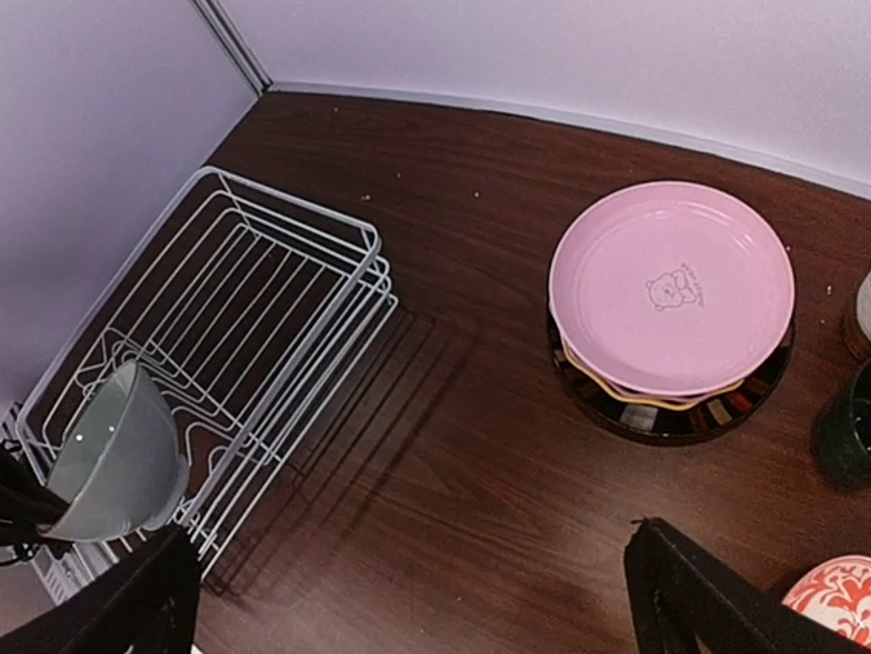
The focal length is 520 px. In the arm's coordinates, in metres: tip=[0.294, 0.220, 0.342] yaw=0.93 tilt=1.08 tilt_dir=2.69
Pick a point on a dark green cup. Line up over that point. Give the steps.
Dark green cup: pixel (848, 419)
Where the gripper would land: (556, 589)
Offset right in the image: about 0.229 m
Offset up in the image: about 0.063 m
Image right, in the arm's axes = (cos(yaw), sin(yaw)) = (cos(0.93), sin(0.93)) = (0.598, 0.802)
Image up, in the arm's axes = (-sin(yaw), cos(yaw)) = (-0.802, 0.598)
Move = offset right * image right + offset up * image up = 0.229 * (0.598, 0.802) + 0.063 * (-0.802, 0.598) = (0.086, 0.221) m
Goal = tip + move = (0.294, 0.220) + (0.086, 0.221) = (0.380, 0.441) m
Length of the move = sqrt(0.086^2 + 0.221^2) = 0.237 m
Lined up before moving (within 0.02 m)? 0.237 >= 0.02, so no
